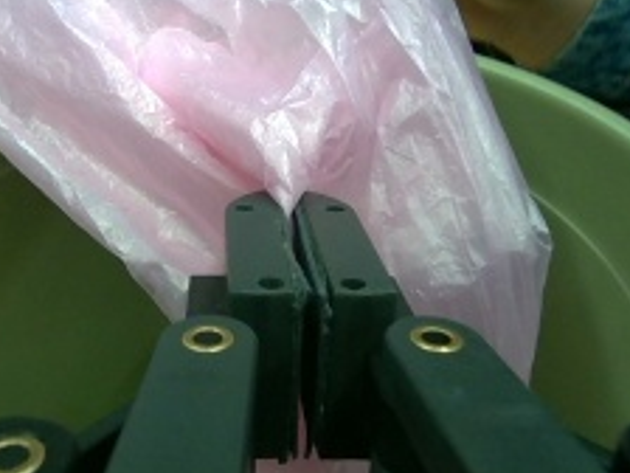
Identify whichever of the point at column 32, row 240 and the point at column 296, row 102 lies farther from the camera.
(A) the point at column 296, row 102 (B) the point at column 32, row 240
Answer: B
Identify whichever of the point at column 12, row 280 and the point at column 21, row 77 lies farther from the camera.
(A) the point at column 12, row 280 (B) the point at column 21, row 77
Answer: A
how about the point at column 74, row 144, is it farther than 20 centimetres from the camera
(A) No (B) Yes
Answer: A
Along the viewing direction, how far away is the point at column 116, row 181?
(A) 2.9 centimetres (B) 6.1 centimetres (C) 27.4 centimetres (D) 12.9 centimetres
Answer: D
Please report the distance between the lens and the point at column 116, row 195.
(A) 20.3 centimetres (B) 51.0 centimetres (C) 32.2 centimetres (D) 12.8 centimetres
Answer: D
